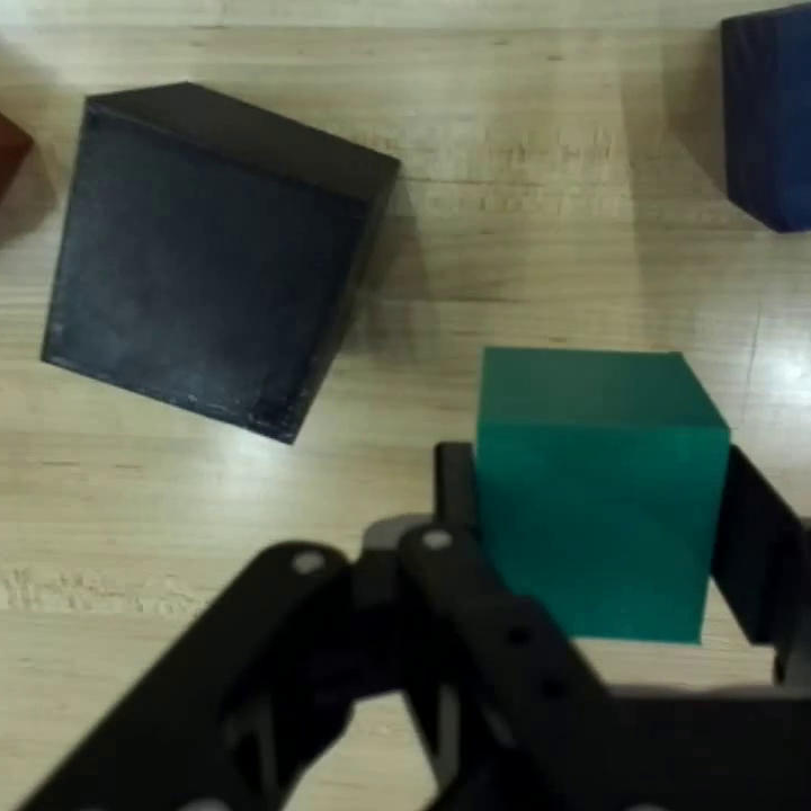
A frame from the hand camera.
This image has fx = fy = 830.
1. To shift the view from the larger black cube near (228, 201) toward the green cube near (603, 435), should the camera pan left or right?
right
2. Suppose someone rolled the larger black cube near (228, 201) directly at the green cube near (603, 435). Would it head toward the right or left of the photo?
right
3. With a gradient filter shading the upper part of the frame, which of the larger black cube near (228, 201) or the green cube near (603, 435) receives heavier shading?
the larger black cube
